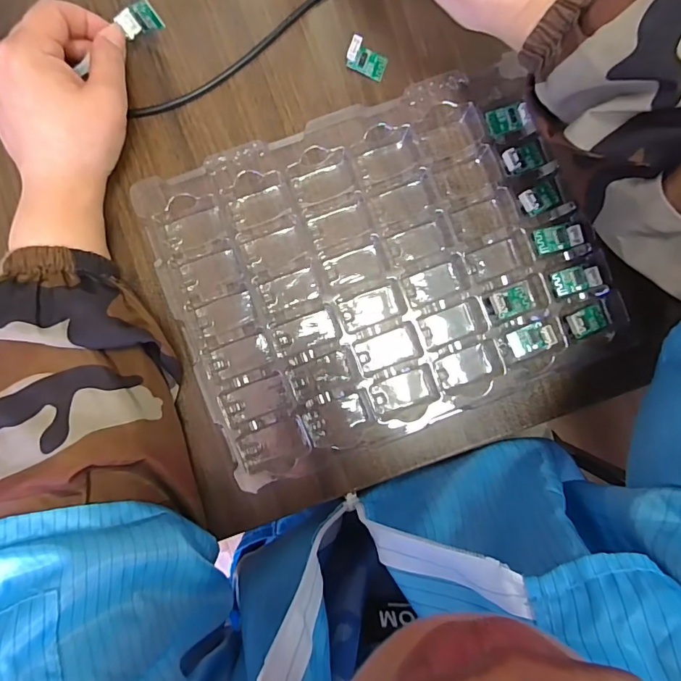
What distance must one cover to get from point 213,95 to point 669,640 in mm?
362

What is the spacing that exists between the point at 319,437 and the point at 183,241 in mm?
158

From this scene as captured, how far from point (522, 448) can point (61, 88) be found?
351 mm

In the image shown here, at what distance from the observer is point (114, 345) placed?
245mm

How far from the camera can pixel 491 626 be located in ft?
0.337

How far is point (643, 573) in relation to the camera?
6.31 inches

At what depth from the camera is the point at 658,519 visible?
7.66 inches

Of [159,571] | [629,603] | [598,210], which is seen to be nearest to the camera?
[629,603]

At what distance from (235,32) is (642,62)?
246 mm

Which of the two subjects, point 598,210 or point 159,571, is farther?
point 598,210

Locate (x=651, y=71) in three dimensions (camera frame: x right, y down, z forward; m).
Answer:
(0.141, -0.122, 0.204)

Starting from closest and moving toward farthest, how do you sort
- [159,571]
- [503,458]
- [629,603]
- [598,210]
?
[629,603] < [159,571] < [598,210] < [503,458]

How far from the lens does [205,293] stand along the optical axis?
0.301 meters

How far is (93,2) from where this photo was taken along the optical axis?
0.304 m

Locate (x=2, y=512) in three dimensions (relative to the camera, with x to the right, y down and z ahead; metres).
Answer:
(-0.168, 0.085, 0.224)

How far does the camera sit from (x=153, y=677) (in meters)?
0.186

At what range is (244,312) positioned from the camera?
0.303 metres

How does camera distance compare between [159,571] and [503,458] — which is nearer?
[159,571]

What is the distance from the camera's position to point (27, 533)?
0.731ft

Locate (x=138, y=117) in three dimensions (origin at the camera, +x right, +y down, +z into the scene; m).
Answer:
(-0.135, -0.150, 0.303)

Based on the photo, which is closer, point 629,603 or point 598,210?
point 629,603

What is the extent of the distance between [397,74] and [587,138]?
14.3cm
